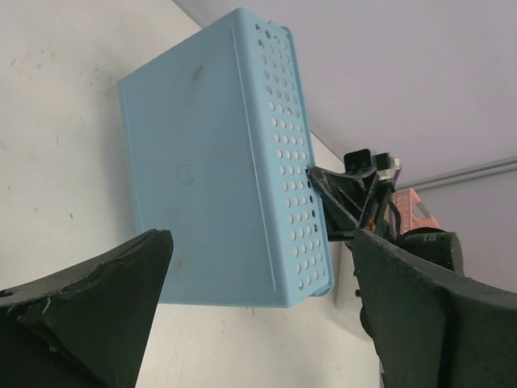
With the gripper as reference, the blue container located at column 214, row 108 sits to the left.
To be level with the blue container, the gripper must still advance 6.9 inches.
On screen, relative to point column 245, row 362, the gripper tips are higher.
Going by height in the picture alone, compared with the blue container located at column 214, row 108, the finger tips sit lower.
